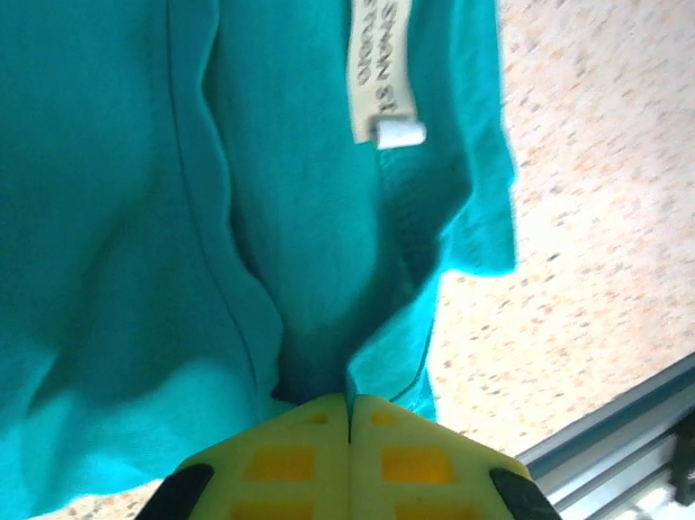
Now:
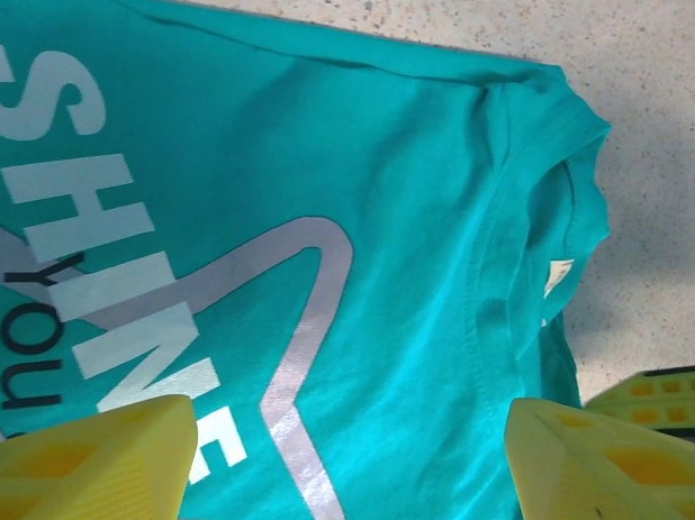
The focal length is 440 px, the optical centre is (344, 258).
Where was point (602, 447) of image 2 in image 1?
on the gripper
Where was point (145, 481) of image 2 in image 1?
on the gripper
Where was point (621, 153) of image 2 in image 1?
out of view
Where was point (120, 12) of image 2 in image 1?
out of view
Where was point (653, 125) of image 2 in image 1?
out of view
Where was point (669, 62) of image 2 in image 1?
out of view
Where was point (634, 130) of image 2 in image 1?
out of view
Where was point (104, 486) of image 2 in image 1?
on the gripper
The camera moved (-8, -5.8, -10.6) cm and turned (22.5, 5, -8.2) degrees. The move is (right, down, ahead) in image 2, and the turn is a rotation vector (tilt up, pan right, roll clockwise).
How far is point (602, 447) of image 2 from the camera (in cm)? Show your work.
Same point in image 1: it moves with the camera, so can't triangulate
Estimated depth ≈ 6.8 cm
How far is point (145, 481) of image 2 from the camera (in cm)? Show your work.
Same point in image 1: it moves with the camera, so can't triangulate
Estimated depth ≈ 7.3 cm
